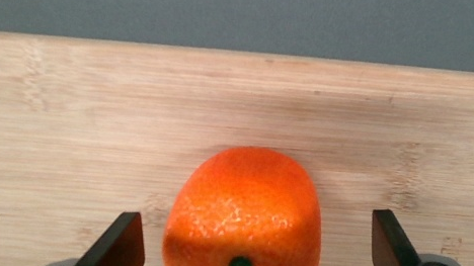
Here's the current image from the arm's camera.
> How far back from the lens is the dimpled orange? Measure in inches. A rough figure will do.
6
